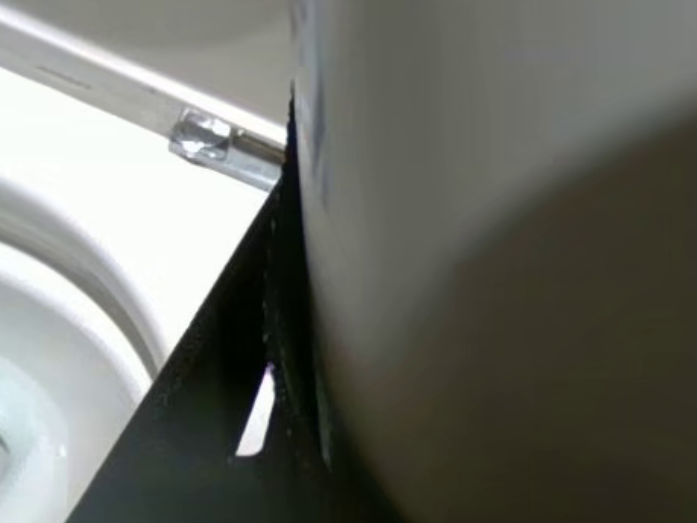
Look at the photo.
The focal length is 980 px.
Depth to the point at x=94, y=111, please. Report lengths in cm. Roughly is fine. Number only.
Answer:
46
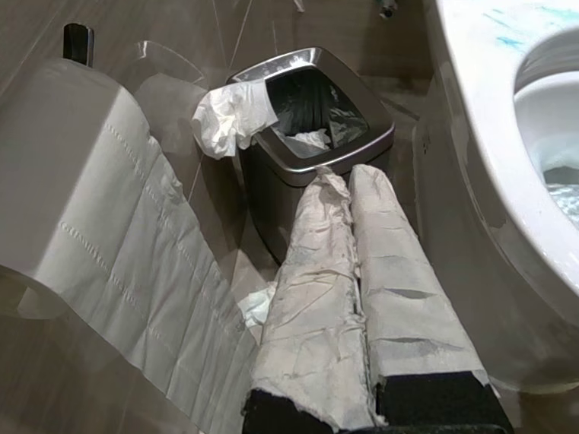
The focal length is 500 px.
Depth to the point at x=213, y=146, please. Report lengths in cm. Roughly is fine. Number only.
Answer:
64
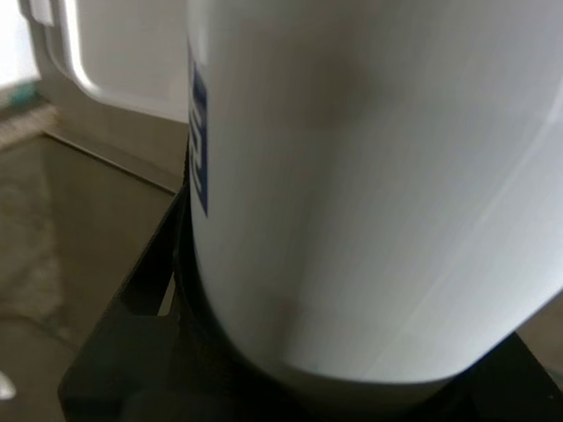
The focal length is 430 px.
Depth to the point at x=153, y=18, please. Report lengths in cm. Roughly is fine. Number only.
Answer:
25
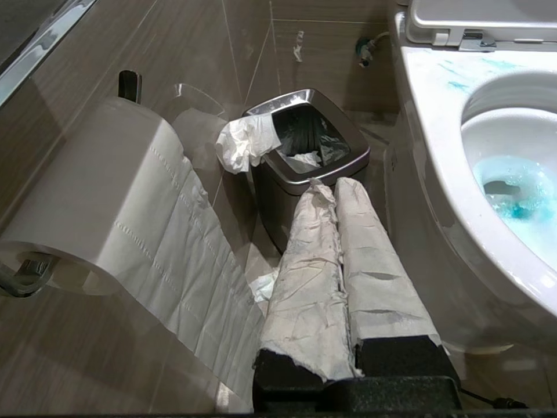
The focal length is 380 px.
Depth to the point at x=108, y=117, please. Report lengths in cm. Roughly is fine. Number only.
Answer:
23
